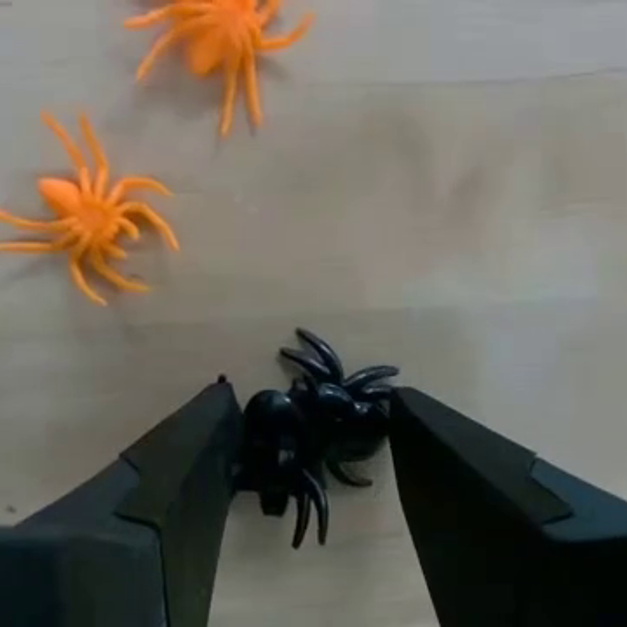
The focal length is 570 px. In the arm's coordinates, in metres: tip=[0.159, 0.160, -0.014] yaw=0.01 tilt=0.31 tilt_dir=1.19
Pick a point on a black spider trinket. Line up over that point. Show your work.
Black spider trinket: pixel (319, 424)
Where the gripper would land: (318, 416)
Error right in the picture: about -0.002 m
Error up in the picture: about 0.000 m
Picture right, in the arm's axes = (cos(yaw), sin(yaw)) = (cos(0.01), sin(0.01)) = (1.000, 0.010)
Picture up, in the arm's axes = (-sin(yaw), cos(yaw)) = (-0.010, 1.000)
Move = error right * picture right + error up * picture up = -0.002 * (1.000, 0.010) + 0.000 * (-0.010, 1.000) = (-0.002, 0.000) m
Goal = tip + move = (0.159, 0.160) + (-0.002, 0.000) = (0.157, 0.160) m
Distance to move = sqrt((-0.002)^2 + 0.000^2) = 0.002 m
Lined up before the move (within 0.02 m)? 0.002 < 0.02, so yes
